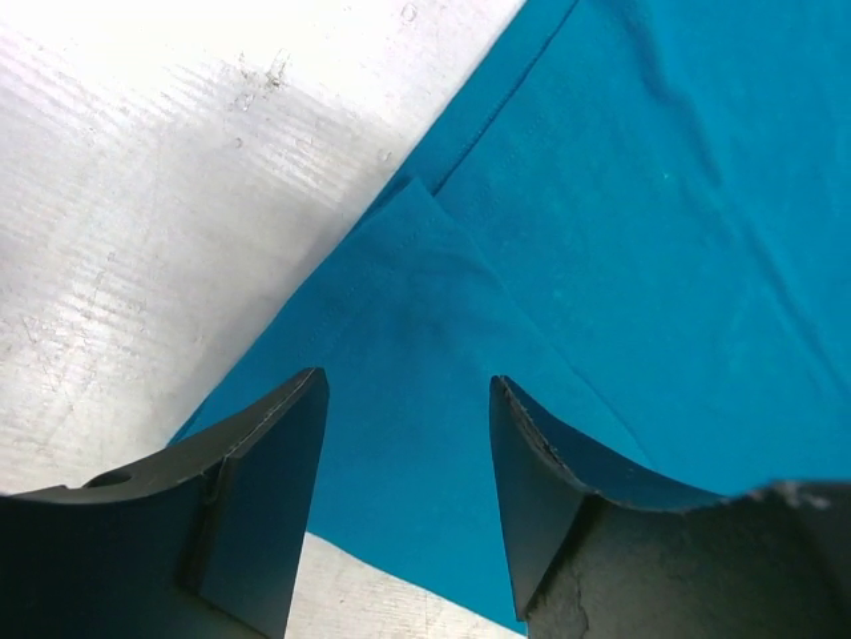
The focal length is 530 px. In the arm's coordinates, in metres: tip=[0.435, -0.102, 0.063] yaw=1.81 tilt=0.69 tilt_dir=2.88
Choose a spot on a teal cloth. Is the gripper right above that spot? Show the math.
Teal cloth: at (613, 232)
Where the gripper would land: (363, 337)
Gap right in the image ~ 0.106 m
Gap up in the image ~ 0.035 m
Image right, in the arm's axes = (cos(yaw), sin(yaw)) = (cos(1.81), sin(1.81)) = (-0.237, 0.972)
Image up, in the arm's axes = (-sin(yaw), cos(yaw)) = (-0.972, -0.237)
Move = gap right * image right + gap up * image up = 0.106 * (-0.237, 0.972) + 0.035 * (-0.972, -0.237) = (-0.059, 0.095) m
New position = tip + move = (0.435, -0.102) + (-0.059, 0.095) = (0.376, -0.007) m
Distance to move = sqrt((-0.059)**2 + 0.095**2) = 0.112 m
Lined up (within 0.02 m)? 0.112 >= 0.02, so no
